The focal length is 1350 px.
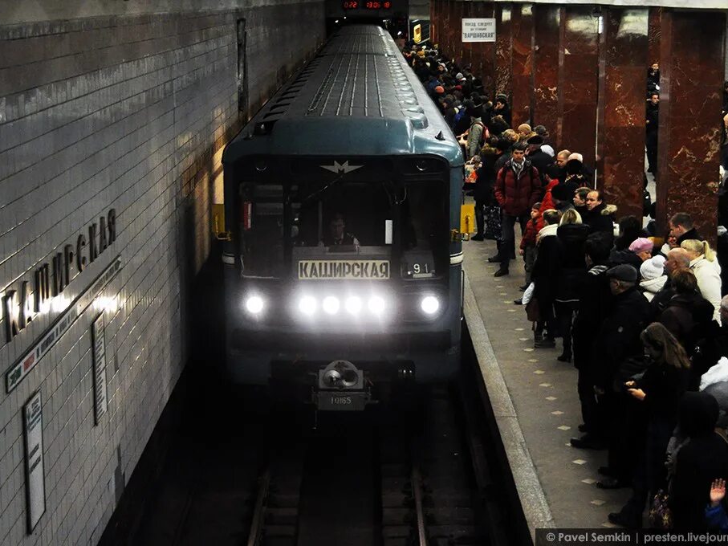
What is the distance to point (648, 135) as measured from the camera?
76.5 ft

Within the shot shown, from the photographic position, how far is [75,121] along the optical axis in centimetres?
642

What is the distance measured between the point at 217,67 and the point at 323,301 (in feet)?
11.0

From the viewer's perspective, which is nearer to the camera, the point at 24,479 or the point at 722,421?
the point at 24,479

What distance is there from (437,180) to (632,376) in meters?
2.13

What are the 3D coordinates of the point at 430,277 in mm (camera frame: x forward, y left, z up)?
(9544, -471, -31)

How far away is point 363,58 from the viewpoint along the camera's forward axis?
17.8m

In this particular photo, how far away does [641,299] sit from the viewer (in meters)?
8.68

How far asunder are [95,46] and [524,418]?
5005mm

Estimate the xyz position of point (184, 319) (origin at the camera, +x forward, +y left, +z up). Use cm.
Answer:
(1027, 137, -36)

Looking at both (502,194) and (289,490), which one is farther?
(502,194)

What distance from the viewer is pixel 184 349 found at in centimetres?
1027

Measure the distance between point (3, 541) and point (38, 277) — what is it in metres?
1.11

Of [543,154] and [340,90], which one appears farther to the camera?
[543,154]

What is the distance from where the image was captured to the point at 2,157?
5.15 metres

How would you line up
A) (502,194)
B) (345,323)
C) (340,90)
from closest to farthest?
1. (345,323)
2. (340,90)
3. (502,194)

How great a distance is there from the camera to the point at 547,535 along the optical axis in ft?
26.0

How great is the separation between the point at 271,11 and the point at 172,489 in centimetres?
996

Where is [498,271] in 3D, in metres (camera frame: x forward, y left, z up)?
(16.05, -1.60, 0.01)

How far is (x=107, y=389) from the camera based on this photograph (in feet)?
23.8

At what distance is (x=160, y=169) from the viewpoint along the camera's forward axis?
899 cm

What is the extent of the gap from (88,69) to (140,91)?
4.83 ft

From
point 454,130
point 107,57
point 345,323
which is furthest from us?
point 454,130
